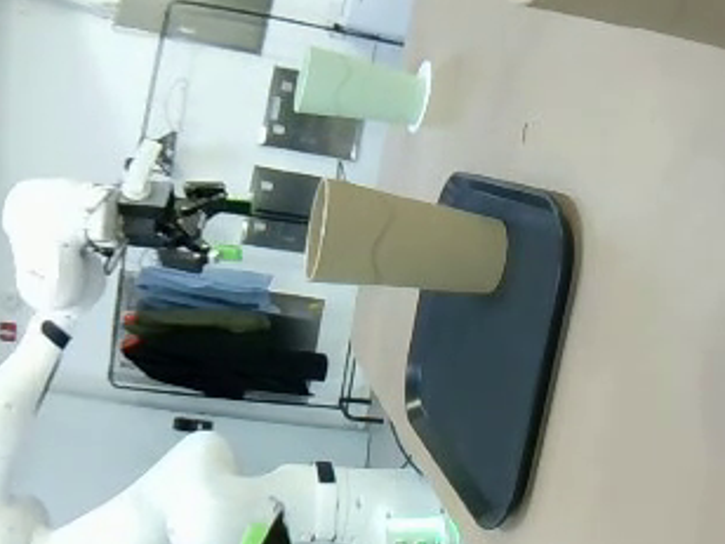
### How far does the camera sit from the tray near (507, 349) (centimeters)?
66.6 centimetres

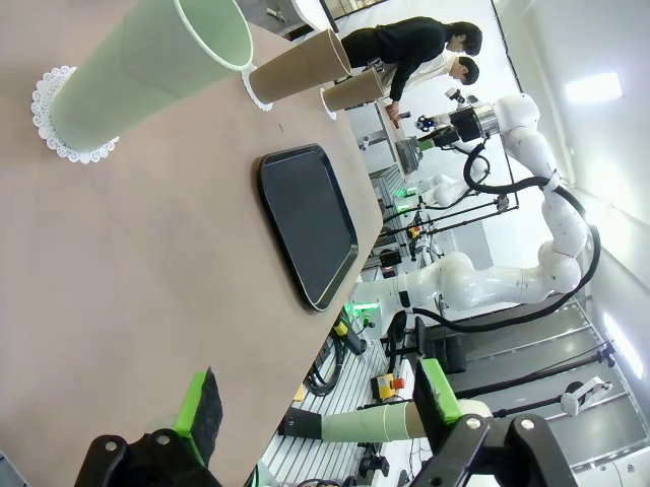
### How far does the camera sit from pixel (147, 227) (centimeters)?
31.3 centimetres

